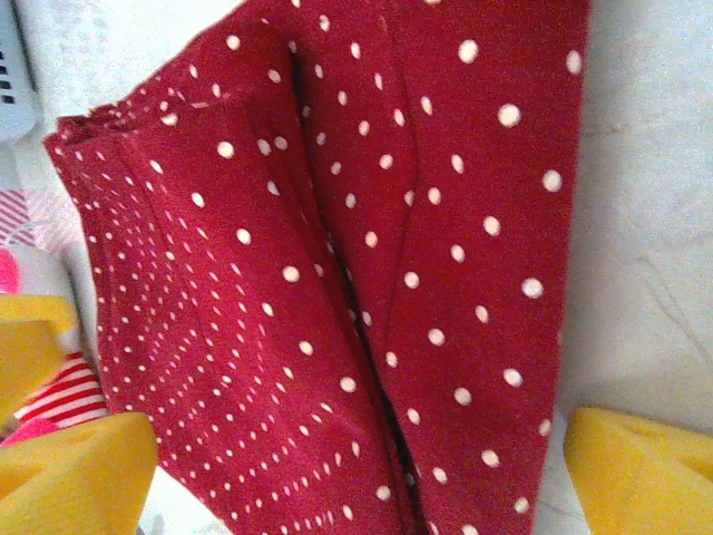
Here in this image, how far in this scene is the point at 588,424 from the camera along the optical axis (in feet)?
0.277

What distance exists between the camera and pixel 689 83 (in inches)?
2.70

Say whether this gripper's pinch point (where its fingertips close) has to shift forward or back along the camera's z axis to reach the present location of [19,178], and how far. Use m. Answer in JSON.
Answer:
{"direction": "forward", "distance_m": 0.385}

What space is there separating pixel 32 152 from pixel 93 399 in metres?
0.234

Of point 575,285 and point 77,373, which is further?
point 77,373

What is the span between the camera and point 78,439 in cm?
7.8

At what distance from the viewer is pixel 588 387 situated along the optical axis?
3.53 inches

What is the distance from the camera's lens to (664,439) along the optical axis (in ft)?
0.240

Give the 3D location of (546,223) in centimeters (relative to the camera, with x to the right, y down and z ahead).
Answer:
(3.2, -0.8, 7.2)

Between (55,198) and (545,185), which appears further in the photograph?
(55,198)

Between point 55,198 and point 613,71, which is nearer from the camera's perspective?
point 613,71

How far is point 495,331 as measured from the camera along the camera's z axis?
81 millimetres

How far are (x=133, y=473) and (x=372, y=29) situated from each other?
101mm

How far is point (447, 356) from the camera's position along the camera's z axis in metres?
0.087

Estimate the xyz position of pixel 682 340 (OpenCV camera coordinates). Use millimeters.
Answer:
(58, 13, 76)

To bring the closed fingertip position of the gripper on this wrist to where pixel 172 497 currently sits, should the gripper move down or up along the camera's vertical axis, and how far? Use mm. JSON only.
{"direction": "down", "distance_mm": 133}

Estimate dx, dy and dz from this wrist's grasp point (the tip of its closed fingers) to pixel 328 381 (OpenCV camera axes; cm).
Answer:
(-0.7, -0.9, 1.0)

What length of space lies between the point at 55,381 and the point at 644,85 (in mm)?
441

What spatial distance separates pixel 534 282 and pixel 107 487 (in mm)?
84

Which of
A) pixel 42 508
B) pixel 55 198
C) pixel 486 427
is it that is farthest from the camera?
pixel 55 198

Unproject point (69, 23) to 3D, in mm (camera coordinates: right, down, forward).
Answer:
(-170, -148, 262)

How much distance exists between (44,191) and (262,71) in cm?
40.5

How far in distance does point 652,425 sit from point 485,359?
3.2 centimetres

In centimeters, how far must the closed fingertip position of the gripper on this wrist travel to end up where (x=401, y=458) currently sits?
2.2

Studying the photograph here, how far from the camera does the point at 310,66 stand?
105mm

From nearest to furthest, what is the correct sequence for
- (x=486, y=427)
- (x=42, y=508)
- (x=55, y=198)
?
(x=42, y=508)
(x=486, y=427)
(x=55, y=198)

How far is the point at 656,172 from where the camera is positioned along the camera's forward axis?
74 millimetres
